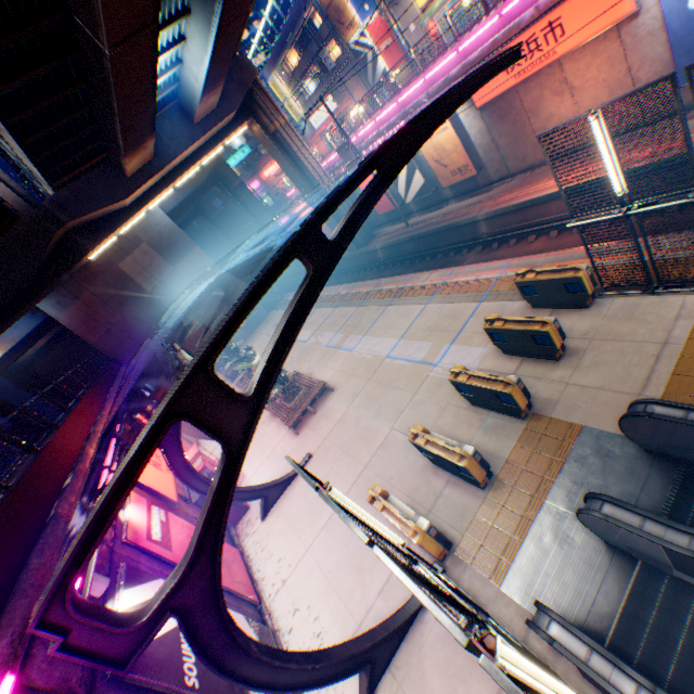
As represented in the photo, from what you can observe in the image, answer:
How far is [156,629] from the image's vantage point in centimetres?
478

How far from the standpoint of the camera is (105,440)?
9.89 m

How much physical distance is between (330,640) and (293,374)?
487 inches

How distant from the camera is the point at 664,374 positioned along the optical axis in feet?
24.4

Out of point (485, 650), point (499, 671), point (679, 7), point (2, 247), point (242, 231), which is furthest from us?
point (242, 231)

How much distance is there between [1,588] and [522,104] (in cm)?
2294

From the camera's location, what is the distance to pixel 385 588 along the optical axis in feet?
26.9

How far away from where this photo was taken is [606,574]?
588 centimetres

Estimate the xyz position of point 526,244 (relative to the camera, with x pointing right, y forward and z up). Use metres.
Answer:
(8.51, 16.45, 4.86)

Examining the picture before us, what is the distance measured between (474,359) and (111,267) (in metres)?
30.4

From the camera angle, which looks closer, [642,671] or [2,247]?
[642,671]

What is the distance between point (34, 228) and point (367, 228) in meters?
21.7

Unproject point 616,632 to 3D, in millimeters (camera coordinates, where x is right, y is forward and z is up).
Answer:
(4162, 5359, -4413)

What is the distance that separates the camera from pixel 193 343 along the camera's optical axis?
31703 millimetres

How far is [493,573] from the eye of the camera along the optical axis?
6973 mm

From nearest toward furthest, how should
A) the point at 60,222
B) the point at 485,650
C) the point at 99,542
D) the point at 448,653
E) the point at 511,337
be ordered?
the point at 485,650, the point at 99,542, the point at 448,653, the point at 511,337, the point at 60,222

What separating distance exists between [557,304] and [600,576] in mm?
7256

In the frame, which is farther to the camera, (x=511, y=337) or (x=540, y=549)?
(x=511, y=337)

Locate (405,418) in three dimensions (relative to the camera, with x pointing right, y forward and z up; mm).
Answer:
(1971, 11789, -2413)

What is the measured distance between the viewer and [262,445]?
56.1 ft

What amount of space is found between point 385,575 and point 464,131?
2102 cm

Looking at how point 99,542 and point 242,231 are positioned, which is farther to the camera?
point 242,231

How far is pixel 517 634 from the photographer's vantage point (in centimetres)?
610
